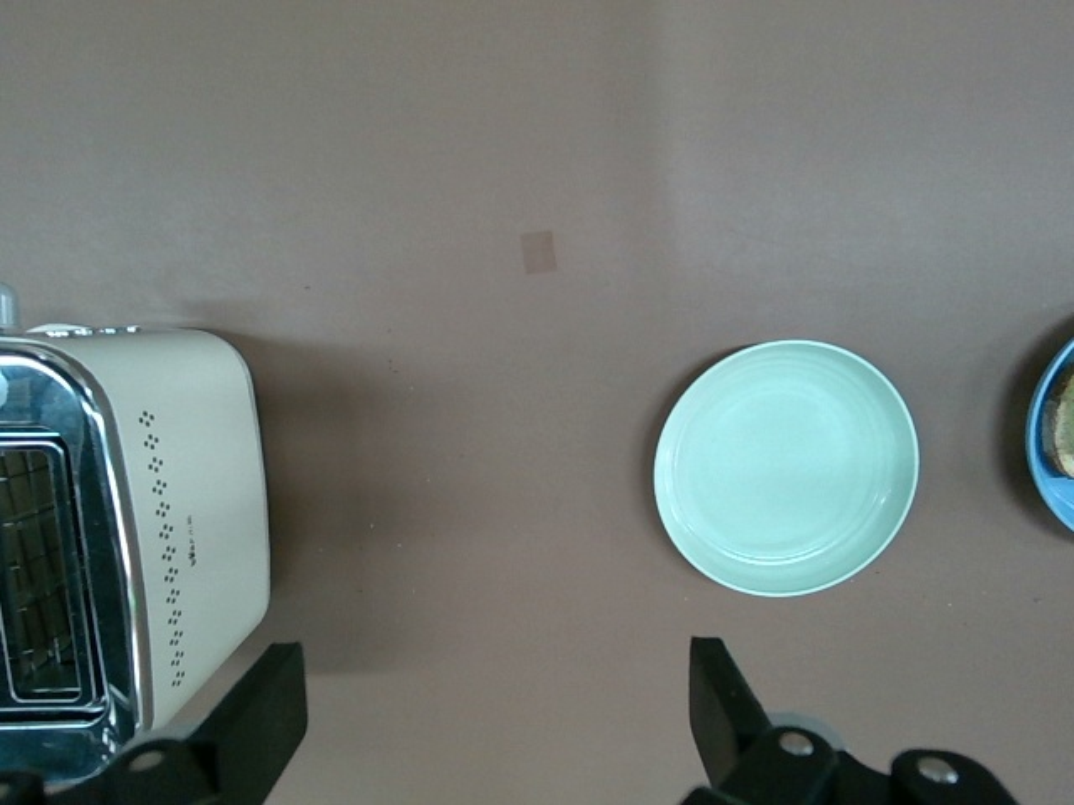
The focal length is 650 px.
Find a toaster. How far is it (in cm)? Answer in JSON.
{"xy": [136, 520], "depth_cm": 34.4}
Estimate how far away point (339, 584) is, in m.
0.526
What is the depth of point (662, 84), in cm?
46.4
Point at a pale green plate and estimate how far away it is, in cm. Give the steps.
Position in the image: (784, 477)
Endpoints: (655, 467), (917, 467)
Apparent size = 917 - 655 = 262 px
True size ~ 19.9 cm
Distance = focal length * true size / apparent size = 650 * 19.9 / 262 = 49.4 cm
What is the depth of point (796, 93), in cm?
46.4
